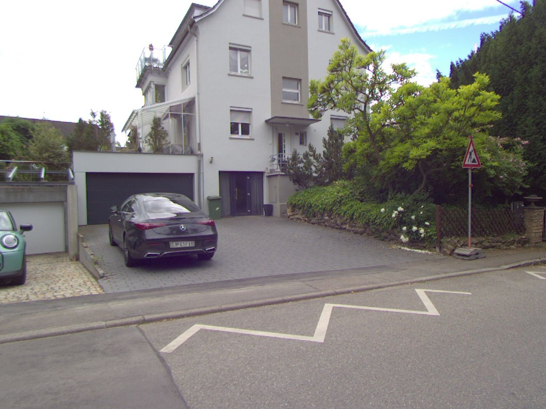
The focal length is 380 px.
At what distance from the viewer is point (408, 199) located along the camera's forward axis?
11.1m

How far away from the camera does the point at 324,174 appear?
16129mm

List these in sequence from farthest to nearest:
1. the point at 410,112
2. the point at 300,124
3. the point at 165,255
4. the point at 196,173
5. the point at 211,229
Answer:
the point at 300,124 → the point at 196,173 → the point at 410,112 → the point at 165,255 → the point at 211,229

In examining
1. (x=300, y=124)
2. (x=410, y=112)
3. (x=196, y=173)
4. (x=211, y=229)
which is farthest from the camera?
(x=300, y=124)

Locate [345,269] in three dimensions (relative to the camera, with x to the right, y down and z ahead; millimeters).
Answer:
(1409, 1209, 7412)

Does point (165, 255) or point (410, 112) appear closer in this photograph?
point (165, 255)

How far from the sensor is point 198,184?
17.4 meters

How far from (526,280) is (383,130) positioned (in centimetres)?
742

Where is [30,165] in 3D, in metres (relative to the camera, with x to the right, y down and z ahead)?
(-10.39, -1.60, 16.03)

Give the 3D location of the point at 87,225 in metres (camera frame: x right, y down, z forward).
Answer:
(-6.75, 0.73, 13.67)

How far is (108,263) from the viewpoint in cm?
749

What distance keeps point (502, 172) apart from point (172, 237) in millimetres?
9678

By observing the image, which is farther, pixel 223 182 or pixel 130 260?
pixel 223 182

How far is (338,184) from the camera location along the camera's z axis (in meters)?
14.5

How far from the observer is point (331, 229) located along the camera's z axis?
525 inches

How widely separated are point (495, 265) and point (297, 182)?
1013 centimetres

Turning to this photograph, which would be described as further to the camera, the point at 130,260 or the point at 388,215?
the point at 388,215

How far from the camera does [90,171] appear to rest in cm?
1553

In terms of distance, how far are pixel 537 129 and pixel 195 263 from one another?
40.5ft

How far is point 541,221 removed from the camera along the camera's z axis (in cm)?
1328

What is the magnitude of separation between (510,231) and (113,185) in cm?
1477

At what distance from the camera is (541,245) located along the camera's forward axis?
11.4m

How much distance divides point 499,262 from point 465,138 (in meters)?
2.98
